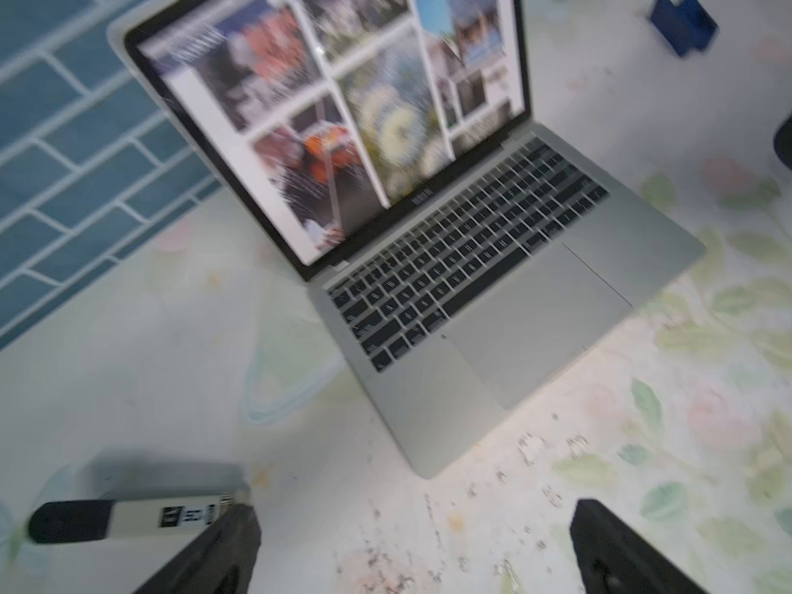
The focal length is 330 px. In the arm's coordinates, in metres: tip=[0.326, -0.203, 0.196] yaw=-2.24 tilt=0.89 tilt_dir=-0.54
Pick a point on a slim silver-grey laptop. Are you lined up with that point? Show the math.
Slim silver-grey laptop: pixel (473, 252)
Where the gripper would land if it went straight down: (451, 486)
Error right in the image ≈ 0.030 m
Error up in the image ≈ 0.188 m
Image right, in the arm's axes = (cos(yaw), sin(yaw)) = (cos(-2.24), sin(-2.24)) = (-0.620, -0.784)
Image up, in the arm's axes = (-sin(yaw), cos(yaw)) = (0.784, -0.620)
Move = error right · image right + error up · image up = 0.030 · (-0.620, -0.784) + 0.188 · (0.784, -0.620) = (0.129, -0.140) m
Goal = tip + move = (0.326, -0.203) + (0.129, -0.140) = (0.455, -0.343) m
Length of the move = √(0.129² + (-0.140)²) = 0.190 m
Lined up (within 0.02 m)? 0.190 ≥ 0.02, so no
